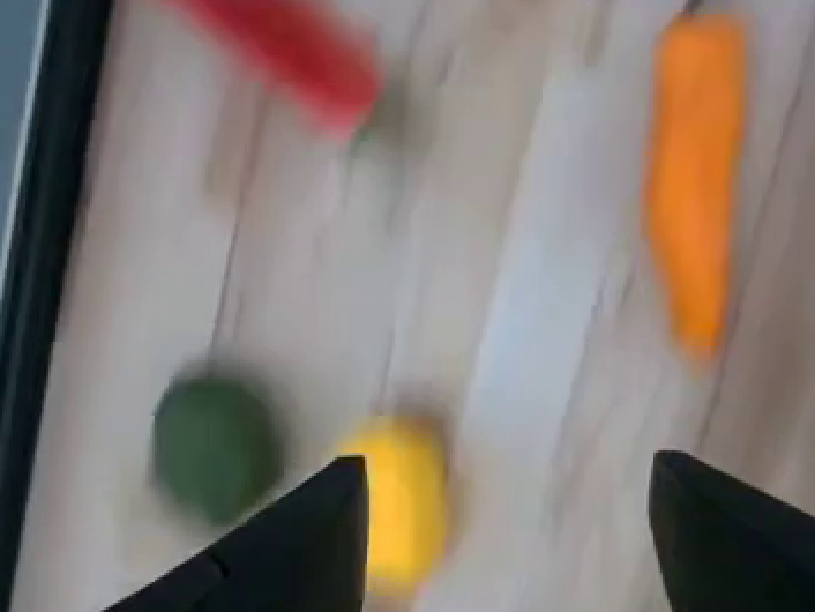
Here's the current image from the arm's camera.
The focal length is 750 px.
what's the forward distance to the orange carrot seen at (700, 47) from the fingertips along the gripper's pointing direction roughly 0.192 m
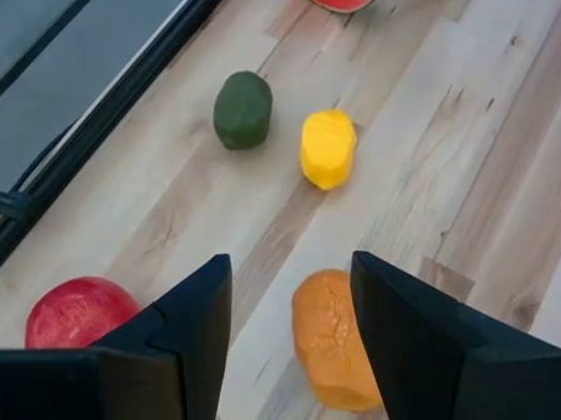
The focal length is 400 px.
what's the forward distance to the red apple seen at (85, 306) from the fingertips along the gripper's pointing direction roughly 0.135 m
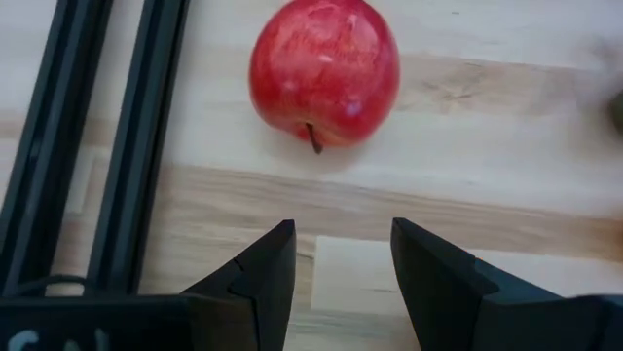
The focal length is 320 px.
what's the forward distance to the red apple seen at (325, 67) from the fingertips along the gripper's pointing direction roughly 0.058 m
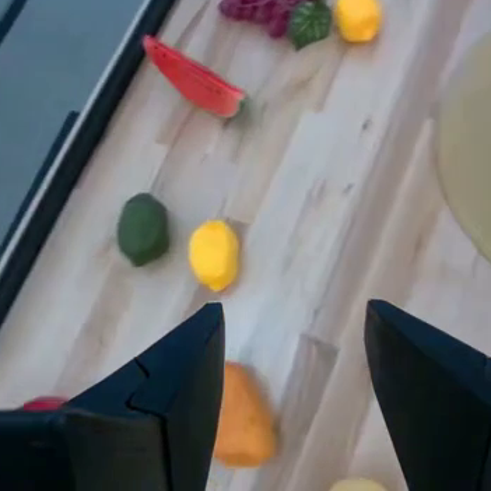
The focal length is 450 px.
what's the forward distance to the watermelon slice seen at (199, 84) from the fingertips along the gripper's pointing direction roughly 0.431 m
